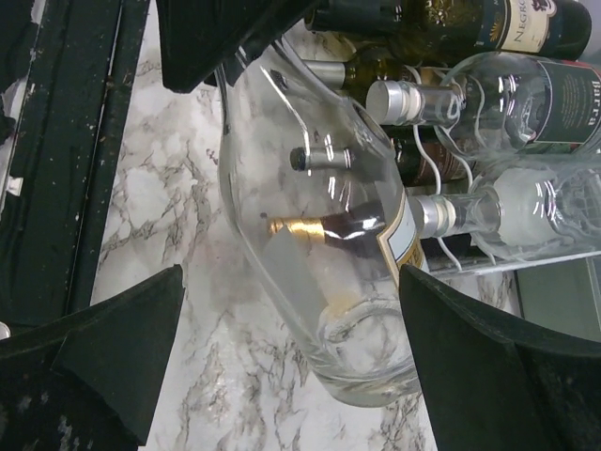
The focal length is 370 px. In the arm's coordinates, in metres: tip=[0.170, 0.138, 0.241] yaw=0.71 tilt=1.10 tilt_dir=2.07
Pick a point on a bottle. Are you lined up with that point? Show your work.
Bottle: pixel (319, 272)
Going straight down, the gripper lands at: (263, 281)
Gap right in the picture ≈ 0.021 m
Gap up in the picture ≈ 0.003 m
Picture right, in the arm's axes = (cos(yaw), sin(yaw)) = (cos(0.71), sin(0.71)) = (0.758, 0.652)
Picture up, in the arm's axes = (-sin(yaw), cos(yaw)) = (-0.652, 0.758)
Move = gap right * picture right + gap up * picture up = 0.021 * (0.758, 0.652) + 0.003 * (-0.652, 0.758) = (0.014, 0.016) m
New position = tip + move = (0.170, 0.138) + (0.014, 0.016) = (0.184, 0.154) m
Distance to move = sqrt(0.014^2 + 0.016^2) = 0.021 m
Lined up (within 0.02 m)? 0.021 >= 0.02, so no
